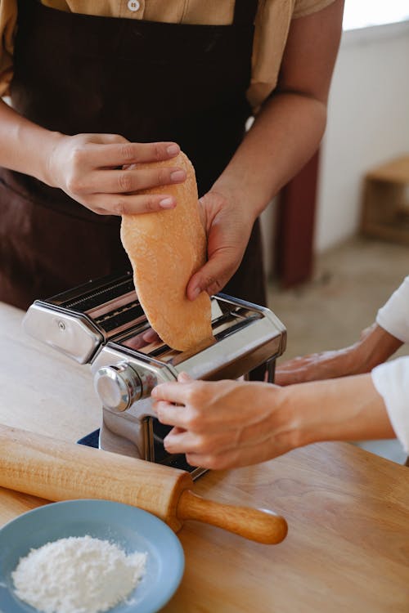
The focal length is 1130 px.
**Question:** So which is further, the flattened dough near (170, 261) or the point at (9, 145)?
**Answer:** the point at (9, 145)

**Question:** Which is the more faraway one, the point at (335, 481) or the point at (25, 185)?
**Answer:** the point at (25, 185)

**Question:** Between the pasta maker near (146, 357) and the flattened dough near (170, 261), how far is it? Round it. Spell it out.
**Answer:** ten centimetres

